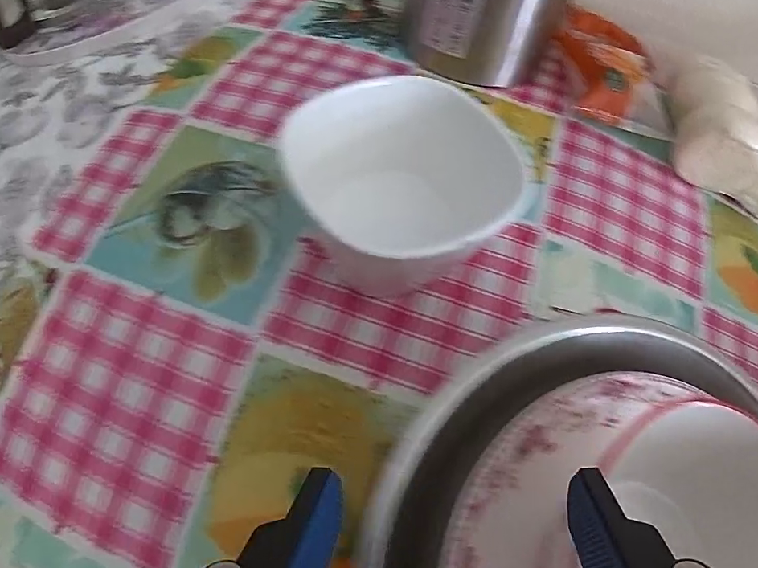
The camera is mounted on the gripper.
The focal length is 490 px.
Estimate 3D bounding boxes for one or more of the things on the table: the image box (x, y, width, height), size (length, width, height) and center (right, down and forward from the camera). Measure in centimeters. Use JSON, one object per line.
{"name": "small white bowl", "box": [277, 76, 250, 220], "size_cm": [11.7, 11.0, 6.2], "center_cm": [1.0, -4.6, 25.1]}

